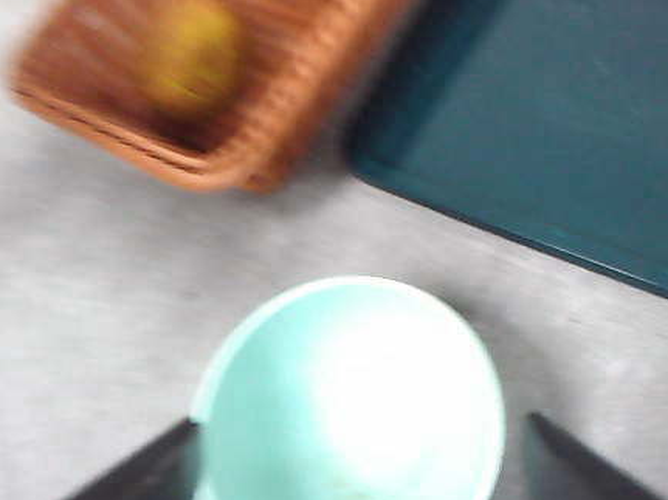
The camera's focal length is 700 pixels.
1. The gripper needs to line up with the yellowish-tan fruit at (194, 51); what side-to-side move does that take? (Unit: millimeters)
Left 86 millimeters
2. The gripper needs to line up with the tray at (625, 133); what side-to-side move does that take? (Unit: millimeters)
Right 124 millimeters
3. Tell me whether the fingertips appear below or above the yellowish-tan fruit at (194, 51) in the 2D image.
Below
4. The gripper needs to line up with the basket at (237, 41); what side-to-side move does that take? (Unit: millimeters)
Left 65 millimeters
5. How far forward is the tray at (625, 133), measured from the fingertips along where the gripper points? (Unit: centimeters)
22.4 centimeters
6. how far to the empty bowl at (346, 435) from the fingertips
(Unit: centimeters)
19.5 centimeters
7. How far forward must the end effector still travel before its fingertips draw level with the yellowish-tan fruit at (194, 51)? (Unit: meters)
0.281 meters
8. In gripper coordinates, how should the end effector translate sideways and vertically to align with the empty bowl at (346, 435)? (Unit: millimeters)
Left 6 millimeters and down 110 millimeters
